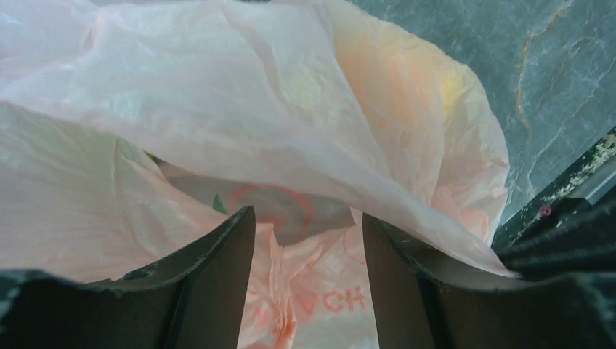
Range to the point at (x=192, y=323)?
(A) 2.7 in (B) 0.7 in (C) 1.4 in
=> (A) 2.7 in
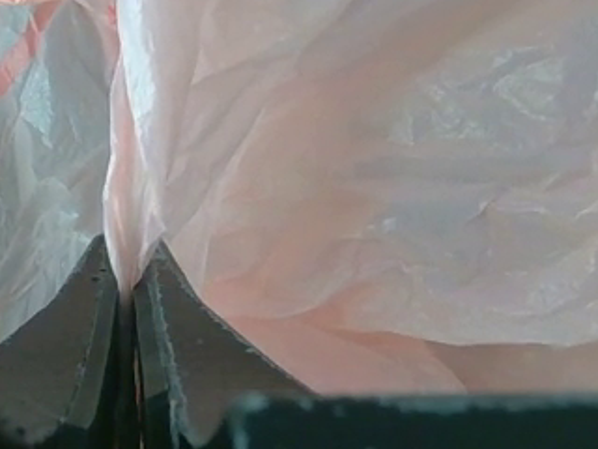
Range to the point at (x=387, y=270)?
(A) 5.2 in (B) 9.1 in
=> (B) 9.1 in
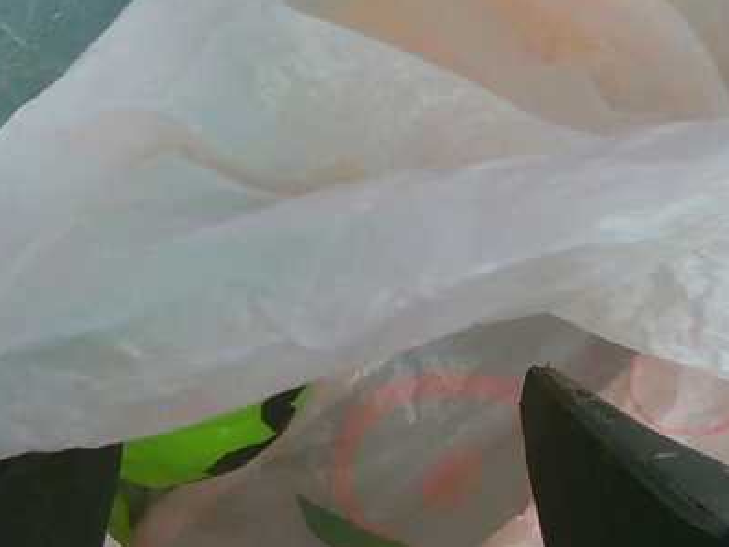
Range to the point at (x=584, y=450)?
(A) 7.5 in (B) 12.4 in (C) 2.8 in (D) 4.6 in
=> (D) 4.6 in
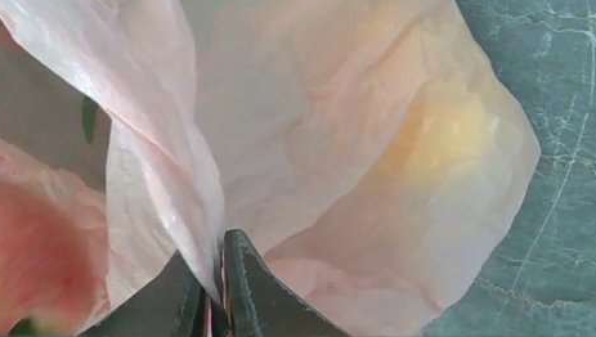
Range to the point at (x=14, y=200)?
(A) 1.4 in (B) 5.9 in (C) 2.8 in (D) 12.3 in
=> (B) 5.9 in
